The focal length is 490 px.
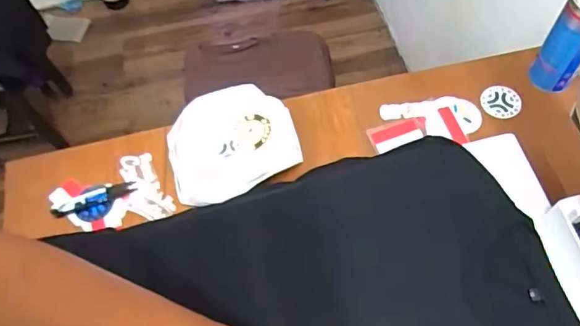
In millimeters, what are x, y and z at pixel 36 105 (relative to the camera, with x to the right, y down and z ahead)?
(-866, -195, 1711)

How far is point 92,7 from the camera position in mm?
2083

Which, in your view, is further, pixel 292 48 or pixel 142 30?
pixel 142 30

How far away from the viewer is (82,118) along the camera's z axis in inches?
72.56

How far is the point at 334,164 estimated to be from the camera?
2.108ft

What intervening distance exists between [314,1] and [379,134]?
144.5 cm

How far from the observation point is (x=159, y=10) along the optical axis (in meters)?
2.10

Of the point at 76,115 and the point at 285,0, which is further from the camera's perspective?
the point at 285,0

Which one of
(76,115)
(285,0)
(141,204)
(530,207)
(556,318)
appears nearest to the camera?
(556,318)

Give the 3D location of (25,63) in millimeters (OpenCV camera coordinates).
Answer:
(-707, -265, 1343)

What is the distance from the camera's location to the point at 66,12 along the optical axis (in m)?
2.05

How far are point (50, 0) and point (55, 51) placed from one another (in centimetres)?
19.9

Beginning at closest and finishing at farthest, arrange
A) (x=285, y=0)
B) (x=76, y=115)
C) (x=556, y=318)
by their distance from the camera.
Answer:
1. (x=556, y=318)
2. (x=76, y=115)
3. (x=285, y=0)

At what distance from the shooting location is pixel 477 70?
776mm

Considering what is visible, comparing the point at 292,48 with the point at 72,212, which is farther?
the point at 292,48

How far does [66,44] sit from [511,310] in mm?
1966

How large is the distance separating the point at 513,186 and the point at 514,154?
0.196ft

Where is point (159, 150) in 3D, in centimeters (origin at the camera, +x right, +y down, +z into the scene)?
(-20.0, -1.9, 75.7)

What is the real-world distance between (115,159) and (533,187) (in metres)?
0.60

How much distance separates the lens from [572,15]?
654mm

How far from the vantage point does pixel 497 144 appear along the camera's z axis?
62.5 cm

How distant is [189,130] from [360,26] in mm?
1436

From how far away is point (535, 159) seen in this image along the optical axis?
0.74 metres
